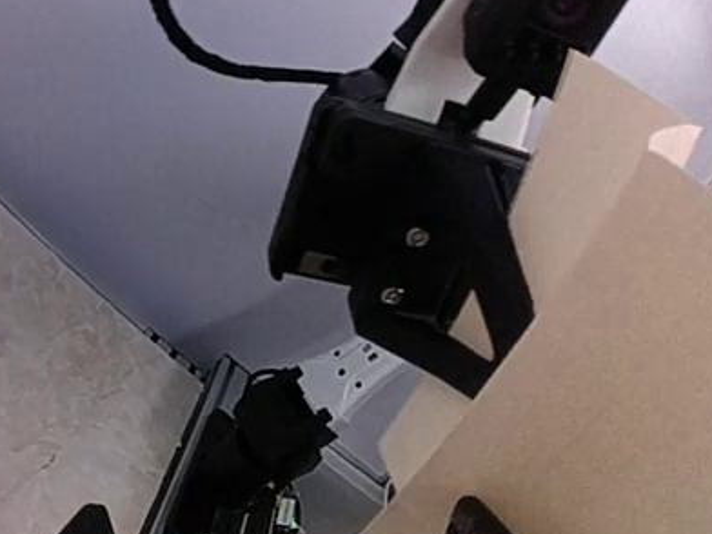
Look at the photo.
Q1. How far is point (632, 37) from me, looking through this camera, in inches? No need to be exact. Spell it out.
A1. Twenty-six inches

Q2. Need depth of point (177, 473) from the camera. Report lengths in inches. No need to be exact. Spell it out.
A2. Twenty-three inches

Q3. please estimate depth for point (71, 28)
Report lengths in inches. No need to be exact. Spell it out.
A3. Twenty-six inches

Q4. How much distance separates the camera from point (66, 6), in inches? No need to be exact. Spell it out.
A4. Twenty-five inches

Q5. Compute the norm of the vector from point (66, 6) to point (71, 28). Report lengths in inches. No need to be exact. Spell it out.
A5. One inch

Q6. Need the farther of point (164, 445) and point (231, 393) from the camera.
A6. Point (231, 393)

Q7. What's the z-distance of point (266, 402) from the camera, in inches? No need to be exact. Spell it out.
A7. Twenty-one inches

